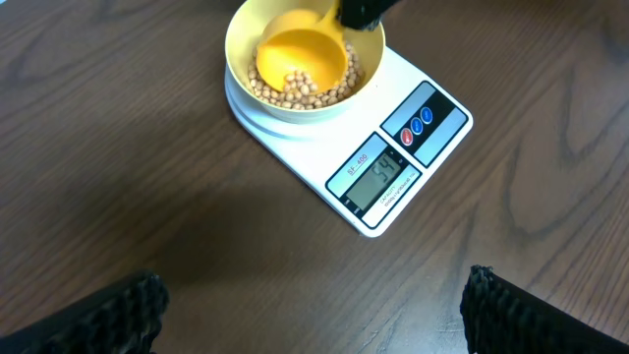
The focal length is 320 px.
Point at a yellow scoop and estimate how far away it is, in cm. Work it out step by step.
Pixel: (302, 45)
Edge pixels: (257, 56), (343, 44)
Size in the image = √((343 - 257)² + (56 - 44)²) = 87 px
Actual size ≈ 6.3 cm
Distance from the camera = focal length · actual size / size in the image = 320 · 6.3 / 87 = 23.2 cm
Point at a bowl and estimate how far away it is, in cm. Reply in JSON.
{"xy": [241, 44], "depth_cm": 25.4}
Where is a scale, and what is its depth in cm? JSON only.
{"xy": [366, 156], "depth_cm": 27.2}
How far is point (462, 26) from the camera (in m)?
0.344
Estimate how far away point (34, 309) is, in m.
0.250
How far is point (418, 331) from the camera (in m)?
0.245
